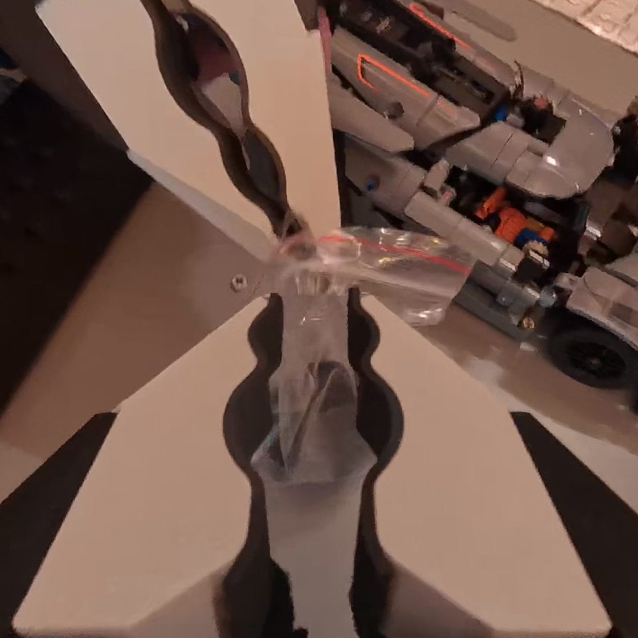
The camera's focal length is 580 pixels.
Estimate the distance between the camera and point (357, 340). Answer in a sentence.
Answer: I'd say 12.4 centimeters.
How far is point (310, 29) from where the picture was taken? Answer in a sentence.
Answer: Its depth is about 15.0 centimeters.
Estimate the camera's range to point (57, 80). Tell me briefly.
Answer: Roughly 15.8 centimeters.
